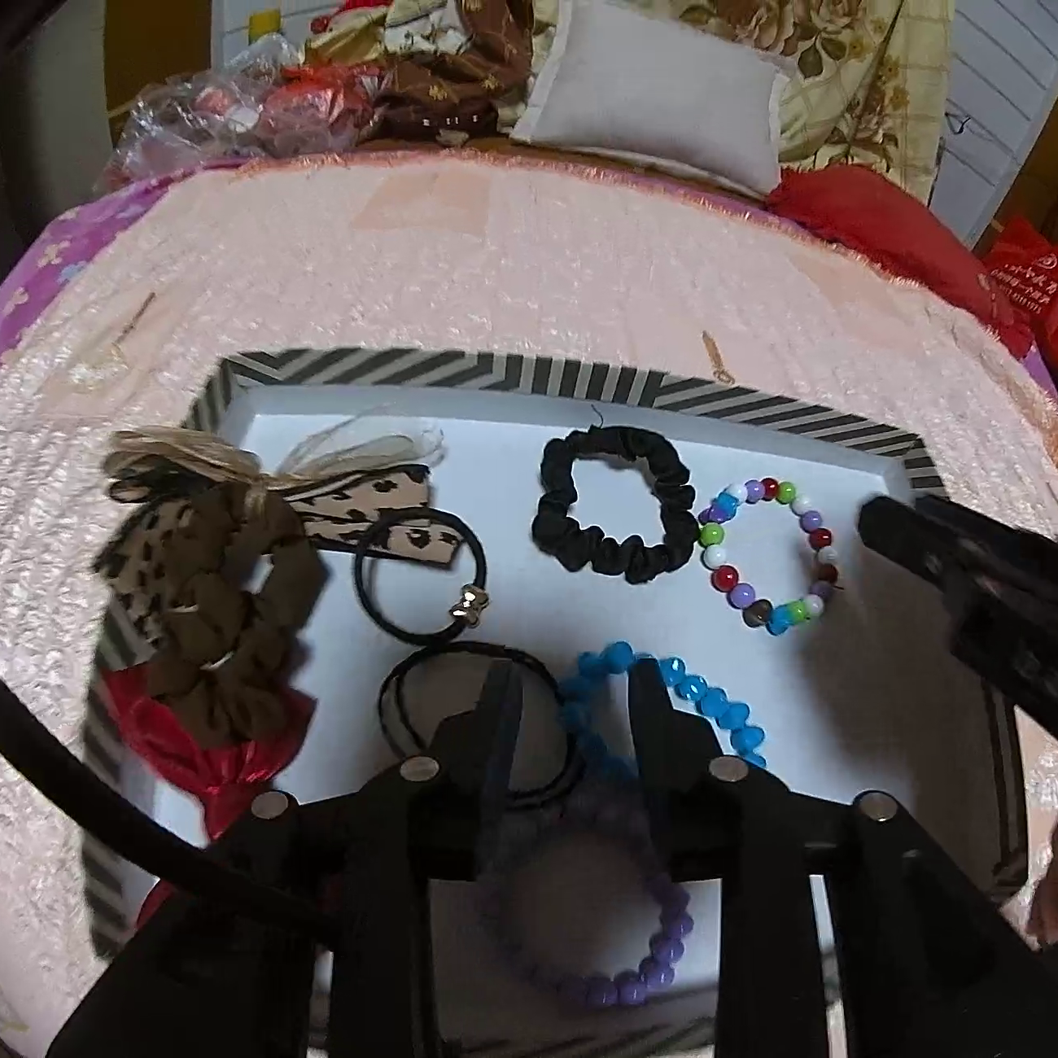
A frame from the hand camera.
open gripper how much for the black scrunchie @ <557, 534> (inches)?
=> I'd say 2.3 inches.
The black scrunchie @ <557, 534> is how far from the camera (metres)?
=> About 0.175 metres.
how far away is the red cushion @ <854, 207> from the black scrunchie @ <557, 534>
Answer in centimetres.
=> Estimated: 64.4 centimetres.
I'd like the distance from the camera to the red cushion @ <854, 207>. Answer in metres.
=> Estimated at 0.468 metres.
